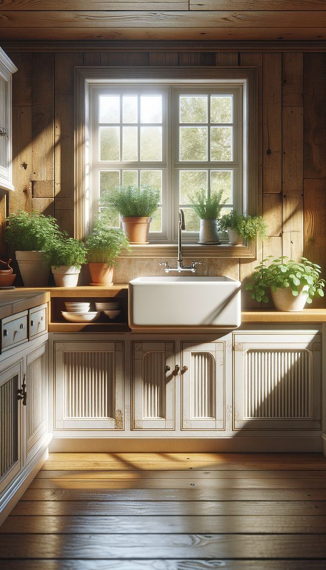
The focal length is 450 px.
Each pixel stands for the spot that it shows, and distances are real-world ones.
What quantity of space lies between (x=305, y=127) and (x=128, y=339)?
184cm

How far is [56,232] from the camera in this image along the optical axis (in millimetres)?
2941

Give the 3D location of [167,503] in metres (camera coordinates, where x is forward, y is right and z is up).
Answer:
(2.12, 0.02, -1.02)

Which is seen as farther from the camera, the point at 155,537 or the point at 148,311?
the point at 148,311

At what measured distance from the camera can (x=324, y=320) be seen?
265 centimetres

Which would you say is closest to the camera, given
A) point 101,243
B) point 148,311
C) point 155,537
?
point 155,537

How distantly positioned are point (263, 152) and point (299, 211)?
47 centimetres

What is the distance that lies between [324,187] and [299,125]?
45cm

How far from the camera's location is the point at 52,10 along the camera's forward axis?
8.72ft

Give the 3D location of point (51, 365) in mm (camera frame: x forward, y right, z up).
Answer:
(2666, -657, -475)

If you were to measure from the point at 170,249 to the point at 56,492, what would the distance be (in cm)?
162

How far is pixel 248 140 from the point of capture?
3045 millimetres

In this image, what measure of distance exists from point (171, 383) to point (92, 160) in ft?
5.53

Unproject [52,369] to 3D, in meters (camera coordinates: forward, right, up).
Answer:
(2.67, -0.65, -0.50)

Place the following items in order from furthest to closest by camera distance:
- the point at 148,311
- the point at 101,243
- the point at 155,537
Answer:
the point at 101,243, the point at 148,311, the point at 155,537

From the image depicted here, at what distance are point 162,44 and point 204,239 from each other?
1.31 meters

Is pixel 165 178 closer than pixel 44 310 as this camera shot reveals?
No

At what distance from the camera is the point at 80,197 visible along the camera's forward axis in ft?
10.1

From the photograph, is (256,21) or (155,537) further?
(256,21)

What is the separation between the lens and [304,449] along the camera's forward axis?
2.72 m

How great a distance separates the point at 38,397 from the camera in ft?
8.17

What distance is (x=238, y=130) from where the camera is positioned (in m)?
3.24

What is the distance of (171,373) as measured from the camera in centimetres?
266
